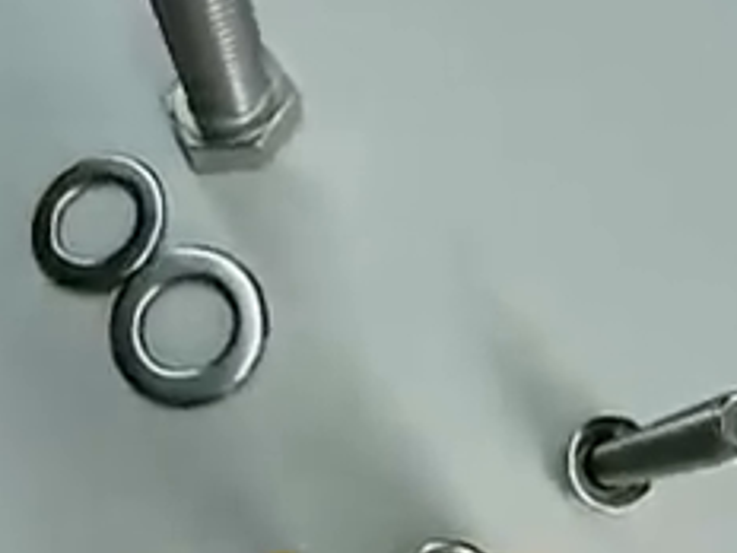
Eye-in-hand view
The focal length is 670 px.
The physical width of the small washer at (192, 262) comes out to 3.5 cm.
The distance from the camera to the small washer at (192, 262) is 14.9 cm.
